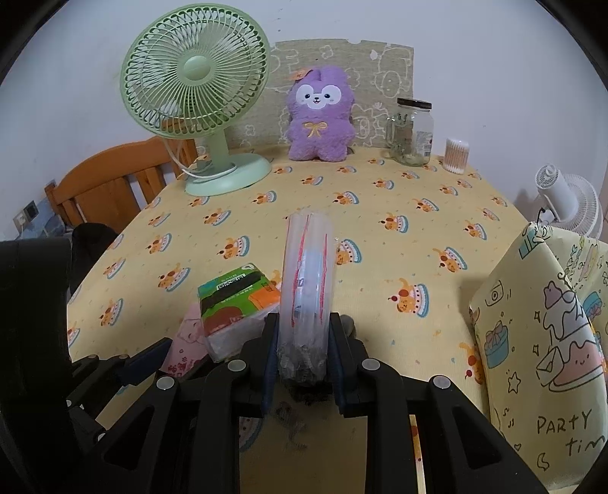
**What distance separates the spot at pixel (114, 180) from the camera, in centimeters?**
roughly 56.3 cm

**What distance separates the spot at pixel (493, 190) from the camera, in centimeters?**
roughly 33.5 cm

**What distance separates the spot at pixel (492, 188) from the camera, in centimeters?**
roughly 34.3 cm

**What distance separates the spot at pixel (179, 129) from the camera, in centimeters?**
roughly 25.4 cm

**What distance separates the spot at pixel (466, 113) from the camera, in centimeters?**
roughly 38.7 cm

**What distance separates the spot at pixel (341, 374) from the camera, in centimeters?**
roughly 7.5 cm

**I'd like the distance from the camera to the spot at pixel (115, 330). Measure in centimeters.**
roughly 17.0 cm

**Estimate the distance that separates the spot at pixel (114, 180) and the spot at pixel (341, 374). Measure in centimeters.**
roughly 86.4 cm

